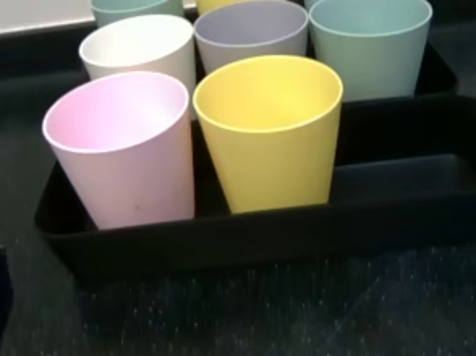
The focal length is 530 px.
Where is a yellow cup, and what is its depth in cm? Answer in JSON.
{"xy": [266, 101], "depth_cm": 29.4}
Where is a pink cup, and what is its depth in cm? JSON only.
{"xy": [115, 125], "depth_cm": 30.0}
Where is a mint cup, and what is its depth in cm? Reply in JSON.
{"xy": [360, 55], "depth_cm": 31.1}
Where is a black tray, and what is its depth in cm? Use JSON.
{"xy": [434, 165], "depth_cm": 32.5}
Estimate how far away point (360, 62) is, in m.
0.315
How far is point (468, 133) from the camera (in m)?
0.313
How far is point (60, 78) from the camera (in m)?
0.494
